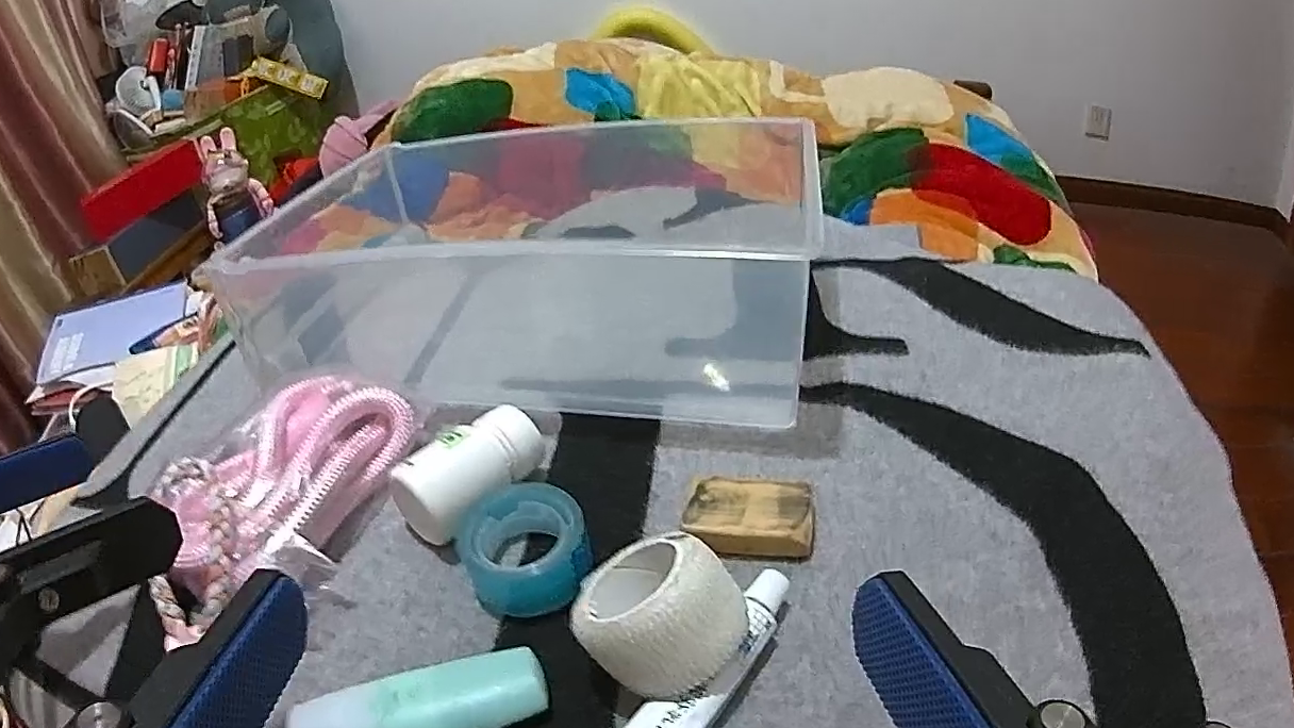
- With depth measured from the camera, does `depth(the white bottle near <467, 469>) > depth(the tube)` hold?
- yes
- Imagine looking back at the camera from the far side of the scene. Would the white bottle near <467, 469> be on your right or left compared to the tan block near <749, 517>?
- right
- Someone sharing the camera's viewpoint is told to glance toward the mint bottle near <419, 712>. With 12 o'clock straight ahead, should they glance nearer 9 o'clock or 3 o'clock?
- 9 o'clock
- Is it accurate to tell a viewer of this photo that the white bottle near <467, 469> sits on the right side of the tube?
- no
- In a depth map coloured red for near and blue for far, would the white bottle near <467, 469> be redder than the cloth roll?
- no
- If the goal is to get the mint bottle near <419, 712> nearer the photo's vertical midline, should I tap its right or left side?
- left
